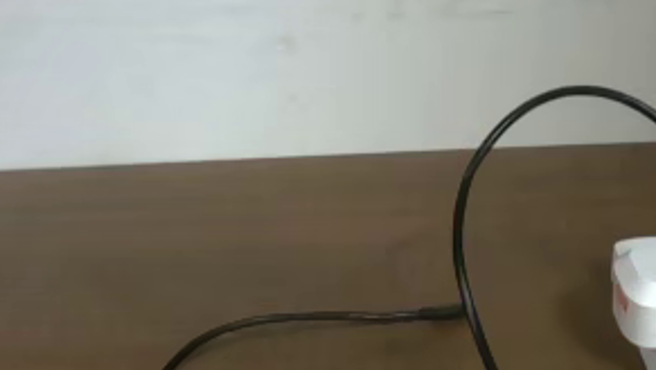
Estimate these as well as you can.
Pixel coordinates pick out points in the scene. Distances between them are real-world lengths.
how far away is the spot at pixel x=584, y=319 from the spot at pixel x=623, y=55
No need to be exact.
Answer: Estimated: 27 centimeters.
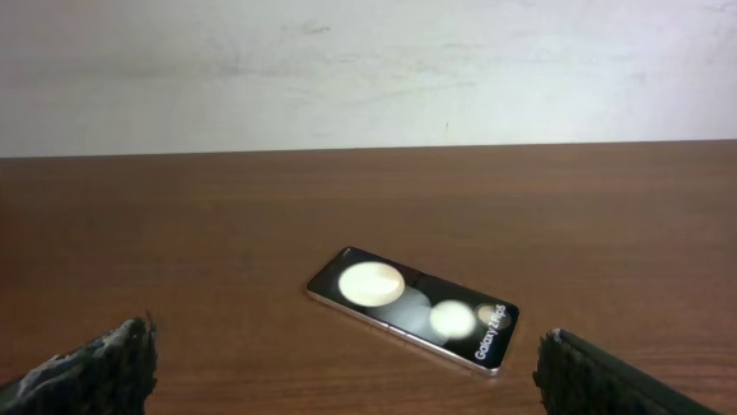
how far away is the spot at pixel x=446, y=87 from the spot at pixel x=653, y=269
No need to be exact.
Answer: Estimated: 34 centimeters.
